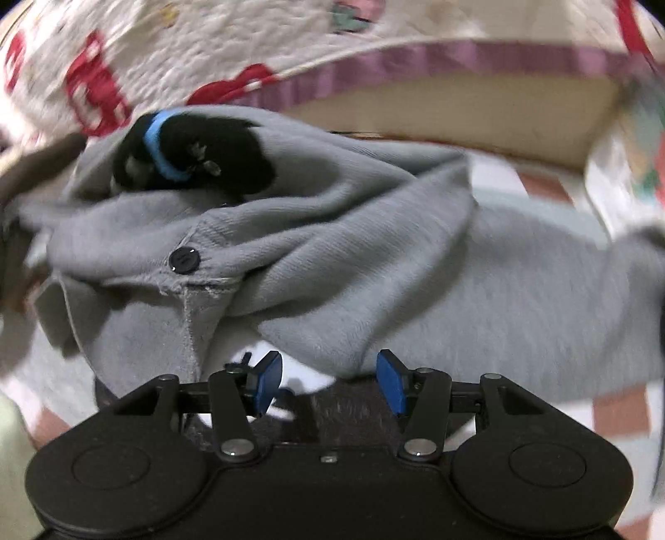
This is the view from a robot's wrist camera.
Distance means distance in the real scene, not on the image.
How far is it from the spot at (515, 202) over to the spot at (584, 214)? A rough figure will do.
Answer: approx 91 millimeters
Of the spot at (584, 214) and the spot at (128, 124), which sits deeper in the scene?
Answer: The spot at (128, 124) is the farther one.
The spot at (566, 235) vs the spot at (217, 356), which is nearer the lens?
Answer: I'd say the spot at (217, 356).
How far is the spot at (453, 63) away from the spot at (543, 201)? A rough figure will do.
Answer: Best guess: 187 millimeters.
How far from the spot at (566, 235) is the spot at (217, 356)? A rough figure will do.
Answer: 300 millimeters
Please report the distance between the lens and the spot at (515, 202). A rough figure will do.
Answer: Close to 255 millimeters.
